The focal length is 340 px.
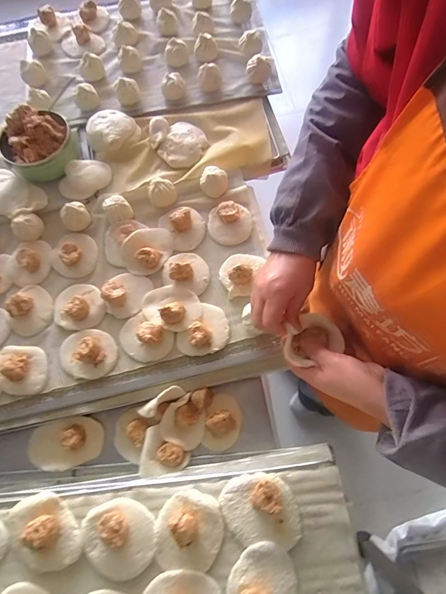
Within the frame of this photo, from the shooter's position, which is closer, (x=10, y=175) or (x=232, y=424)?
(x=232, y=424)

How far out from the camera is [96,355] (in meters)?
0.579

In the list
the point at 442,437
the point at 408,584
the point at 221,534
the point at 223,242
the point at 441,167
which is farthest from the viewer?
the point at 408,584

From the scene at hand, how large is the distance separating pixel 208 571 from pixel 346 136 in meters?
0.575

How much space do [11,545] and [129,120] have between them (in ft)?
2.559

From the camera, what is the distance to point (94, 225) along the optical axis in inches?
27.24

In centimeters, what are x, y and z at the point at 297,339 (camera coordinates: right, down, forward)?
(9.8, 5.6, 44.0)

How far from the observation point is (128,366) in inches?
23.07

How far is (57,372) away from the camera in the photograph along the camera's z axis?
1.955 ft

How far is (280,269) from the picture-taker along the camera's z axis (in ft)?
1.386

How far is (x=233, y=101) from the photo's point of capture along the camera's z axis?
761 mm

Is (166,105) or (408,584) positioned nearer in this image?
(166,105)

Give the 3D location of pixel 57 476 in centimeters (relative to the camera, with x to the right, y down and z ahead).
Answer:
(-28.6, 31.1, 58.2)

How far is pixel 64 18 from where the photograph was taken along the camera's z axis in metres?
0.876

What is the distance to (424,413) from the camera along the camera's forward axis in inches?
12.91

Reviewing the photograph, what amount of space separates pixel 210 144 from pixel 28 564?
30.77 inches

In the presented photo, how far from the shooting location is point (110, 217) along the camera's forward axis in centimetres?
68.1

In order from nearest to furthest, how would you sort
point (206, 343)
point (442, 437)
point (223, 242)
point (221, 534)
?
point (442, 437), point (221, 534), point (206, 343), point (223, 242)

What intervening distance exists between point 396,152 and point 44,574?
0.643 m

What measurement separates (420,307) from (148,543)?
1.491 ft

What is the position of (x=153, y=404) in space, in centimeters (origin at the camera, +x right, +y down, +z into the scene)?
(-11.4, 17.8, 55.5)

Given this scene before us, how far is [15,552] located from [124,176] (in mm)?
659

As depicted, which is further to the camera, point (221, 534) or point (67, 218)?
point (67, 218)
